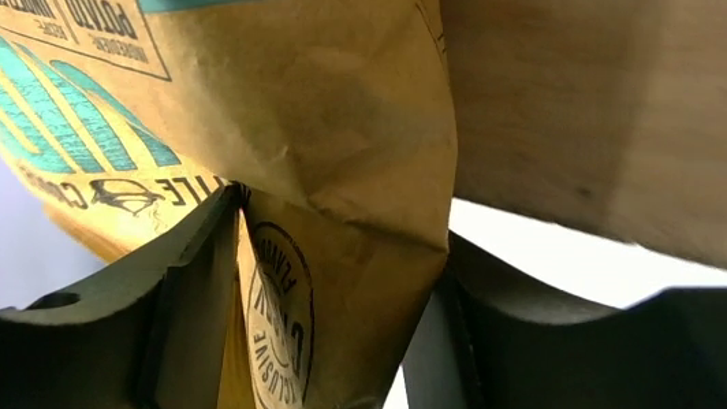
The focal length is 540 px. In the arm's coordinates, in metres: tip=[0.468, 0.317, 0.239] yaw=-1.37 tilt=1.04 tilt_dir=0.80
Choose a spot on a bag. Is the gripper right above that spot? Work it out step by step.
Bag: pixel (286, 112)
Spot straight below the gripper: (335, 195)
Gap right in the image ~ 0.039 m (as if seen from straight overhead; perspective puts the point's pixel left of the landing spot)
Gap up in the image ~ 0.028 m
Image right, in the arm's axes = (cos(yaw), sin(yaw)) = (cos(-1.37), sin(-1.37)) = (0.199, -0.980)
Image up, in the arm's axes = (-sin(yaw), cos(yaw)) = (0.980, 0.199)
Move = gap right * image right + gap up * image up = 0.039 * (0.199, -0.980) + 0.028 * (0.980, 0.199) = (0.035, -0.033) m
Goal = tip + move = (0.468, 0.317) + (0.035, -0.033) = (0.503, 0.284) m
Length of the move = sqrt(0.035**2 + (-0.033)**2) = 0.048 m
Lined up (within 0.02 m)? 0.048 >= 0.02, so no
